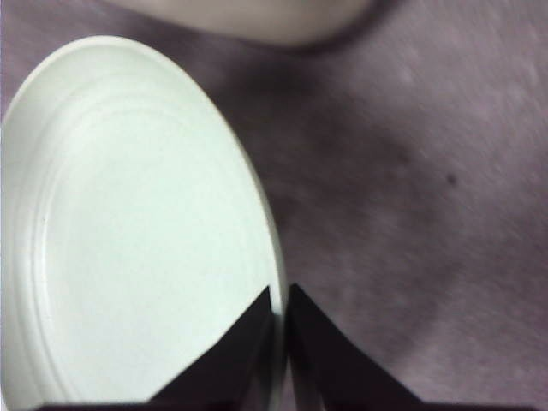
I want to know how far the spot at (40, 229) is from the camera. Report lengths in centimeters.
approximately 23.7 cm
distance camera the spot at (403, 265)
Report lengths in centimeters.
approximately 18.5 cm
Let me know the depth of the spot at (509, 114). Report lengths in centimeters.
approximately 17.9 cm
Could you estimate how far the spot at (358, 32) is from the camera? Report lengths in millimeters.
approximately 212 mm
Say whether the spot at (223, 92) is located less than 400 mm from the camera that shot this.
yes
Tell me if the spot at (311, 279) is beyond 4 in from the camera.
yes
